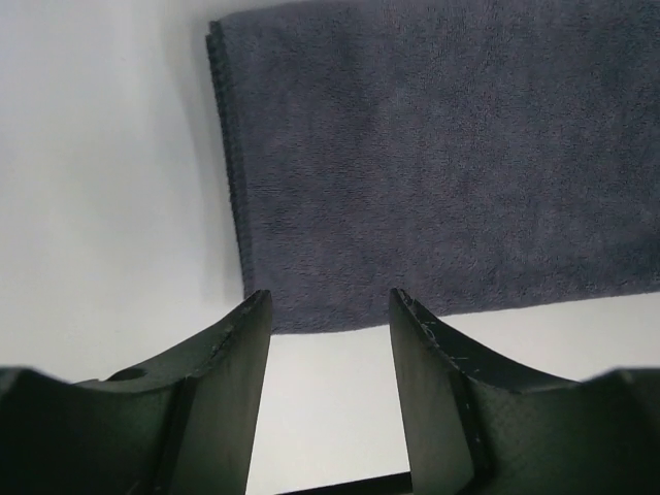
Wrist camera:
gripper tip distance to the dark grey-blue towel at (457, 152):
113mm
